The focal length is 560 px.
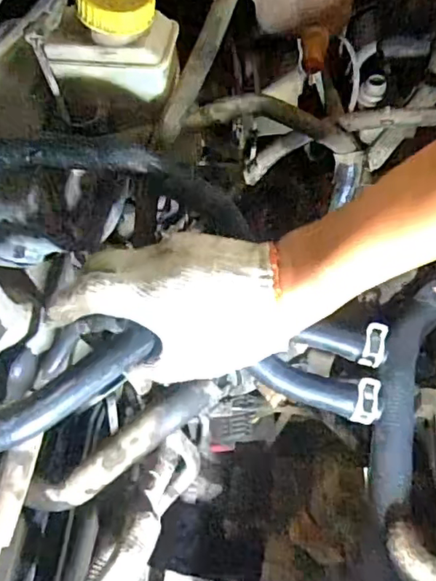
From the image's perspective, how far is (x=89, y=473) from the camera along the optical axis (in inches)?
17.83

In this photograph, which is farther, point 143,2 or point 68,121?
point 68,121

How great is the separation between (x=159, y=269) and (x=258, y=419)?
0.842ft

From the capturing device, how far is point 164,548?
2.370ft

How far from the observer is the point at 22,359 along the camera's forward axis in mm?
542

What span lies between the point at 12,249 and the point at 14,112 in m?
0.119

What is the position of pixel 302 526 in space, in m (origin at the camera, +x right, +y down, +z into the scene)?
(0.074, 0.203, 0.507)

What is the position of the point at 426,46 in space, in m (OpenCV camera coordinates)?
(0.192, -0.225, 0.498)

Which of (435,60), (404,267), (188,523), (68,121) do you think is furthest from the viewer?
(188,523)

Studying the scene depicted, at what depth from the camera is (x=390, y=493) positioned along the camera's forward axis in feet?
1.353

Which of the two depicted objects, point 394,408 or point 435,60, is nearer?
point 394,408

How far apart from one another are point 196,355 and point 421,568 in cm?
19.4

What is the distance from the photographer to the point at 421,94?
1.716 feet

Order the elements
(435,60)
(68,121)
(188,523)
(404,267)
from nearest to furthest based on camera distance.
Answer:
(404,267)
(68,121)
(435,60)
(188,523)

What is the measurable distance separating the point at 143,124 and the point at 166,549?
1.762ft

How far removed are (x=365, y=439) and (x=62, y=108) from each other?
1.184ft

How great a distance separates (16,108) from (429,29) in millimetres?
362

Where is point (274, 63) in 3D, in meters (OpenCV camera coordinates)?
(0.059, -0.235, 0.561)

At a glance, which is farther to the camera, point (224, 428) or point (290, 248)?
point (224, 428)

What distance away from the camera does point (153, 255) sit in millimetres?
348

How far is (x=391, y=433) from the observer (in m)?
0.437

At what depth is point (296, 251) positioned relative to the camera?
36.1cm

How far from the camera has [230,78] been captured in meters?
0.565
